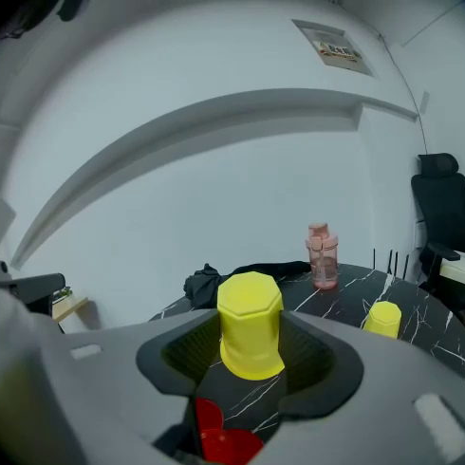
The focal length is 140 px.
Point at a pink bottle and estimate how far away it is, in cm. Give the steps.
Pixel: (324, 255)
Edge pixels: (309, 256), (337, 256)
Apparent size = 337 - 309 = 28 px
Physical size ≈ 7.2 cm
Distance = focal length * physical size / apparent size = 140 * 7.2 / 28 = 36.0 cm
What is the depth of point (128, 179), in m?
0.615
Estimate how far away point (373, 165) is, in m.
0.613
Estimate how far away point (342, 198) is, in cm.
69.5
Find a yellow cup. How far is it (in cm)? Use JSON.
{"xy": [251, 326], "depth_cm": 9.8}
